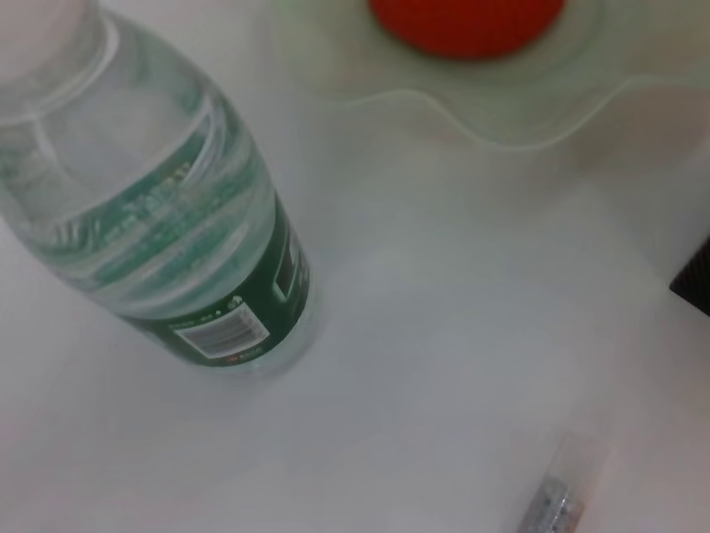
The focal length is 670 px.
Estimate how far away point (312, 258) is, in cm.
26.7
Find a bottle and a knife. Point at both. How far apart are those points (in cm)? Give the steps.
Bottle: pixel (168, 221), depth ≈ 15.3 cm
Knife: pixel (555, 504), depth ≈ 21.4 cm
Offset in the image plane ≈ 13.5 cm
Depth offset = 21.4 - 15.3 = 6.1 cm
Distance = √(offset in the image plane² + depth offset²) = √(13.5² + 6.1²) = 14.8 cm
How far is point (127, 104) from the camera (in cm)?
13.8
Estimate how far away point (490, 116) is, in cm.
28.4
